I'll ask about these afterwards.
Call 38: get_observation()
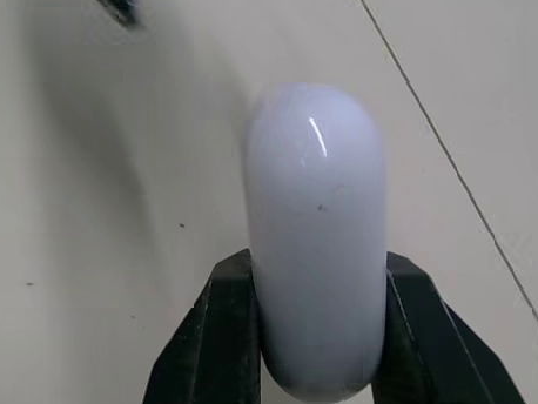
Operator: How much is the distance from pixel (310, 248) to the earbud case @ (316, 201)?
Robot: 0.007 metres
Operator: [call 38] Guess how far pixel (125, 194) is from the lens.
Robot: 0.180 metres
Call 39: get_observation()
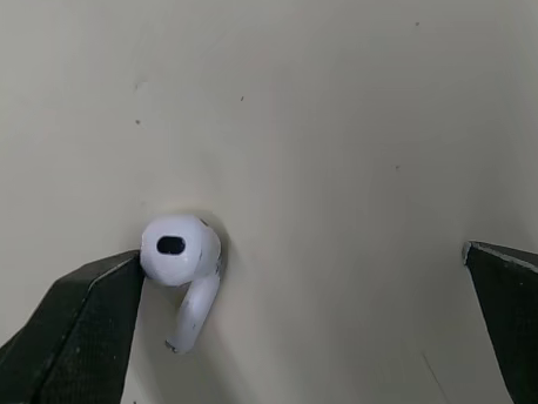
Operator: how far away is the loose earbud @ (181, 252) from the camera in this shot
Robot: 0.089 metres
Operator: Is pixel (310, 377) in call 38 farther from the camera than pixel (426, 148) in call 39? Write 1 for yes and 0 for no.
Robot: 0
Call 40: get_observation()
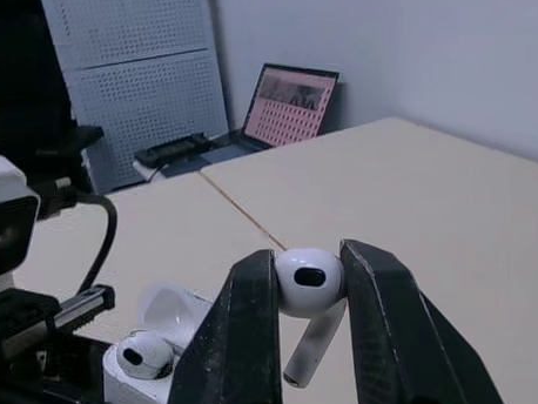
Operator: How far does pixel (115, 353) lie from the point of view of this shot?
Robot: 0.166 metres
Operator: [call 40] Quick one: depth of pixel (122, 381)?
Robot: 0.154 metres
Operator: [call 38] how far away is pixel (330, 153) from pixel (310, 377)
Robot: 0.034 metres
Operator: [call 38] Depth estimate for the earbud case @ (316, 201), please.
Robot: 0.064 metres
